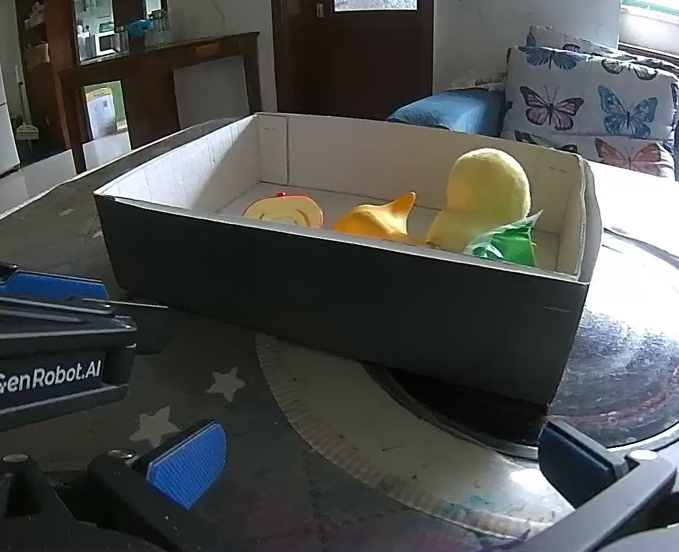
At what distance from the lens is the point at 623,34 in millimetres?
1820

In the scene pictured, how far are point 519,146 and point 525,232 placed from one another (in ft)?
0.437

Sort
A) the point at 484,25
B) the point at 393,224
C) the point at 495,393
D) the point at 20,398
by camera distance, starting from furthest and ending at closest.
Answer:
the point at 484,25 → the point at 393,224 → the point at 495,393 → the point at 20,398

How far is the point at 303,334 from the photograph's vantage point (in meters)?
0.239

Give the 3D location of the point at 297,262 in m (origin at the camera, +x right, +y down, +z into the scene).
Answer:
(-0.018, -0.006, 0.213)

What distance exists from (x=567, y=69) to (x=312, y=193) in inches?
53.13

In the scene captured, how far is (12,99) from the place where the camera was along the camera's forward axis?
130.69 inches

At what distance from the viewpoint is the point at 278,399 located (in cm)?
21.2

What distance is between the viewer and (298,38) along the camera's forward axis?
2.270 meters

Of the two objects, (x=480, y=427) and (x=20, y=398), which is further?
(x=480, y=427)

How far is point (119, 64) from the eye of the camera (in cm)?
197.3

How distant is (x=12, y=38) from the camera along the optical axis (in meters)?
3.142

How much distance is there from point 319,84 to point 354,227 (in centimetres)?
235.4

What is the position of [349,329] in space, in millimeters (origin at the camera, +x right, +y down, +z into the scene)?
(4, 24, 223)

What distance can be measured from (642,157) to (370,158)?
1293 millimetres

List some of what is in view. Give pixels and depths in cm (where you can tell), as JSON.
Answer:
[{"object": "dark cardboard box", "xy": [342, 306], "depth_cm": 21.7}, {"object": "round glass turntable", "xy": [641, 364]}, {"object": "yellow plush duck", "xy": [484, 200], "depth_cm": 23.6}, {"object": "round yellow-and-red toy", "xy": [284, 212]}, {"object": "orange toy", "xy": [381, 219], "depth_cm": 24.4}]

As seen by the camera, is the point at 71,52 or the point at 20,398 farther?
the point at 71,52

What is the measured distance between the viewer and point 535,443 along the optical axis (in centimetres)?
18.2
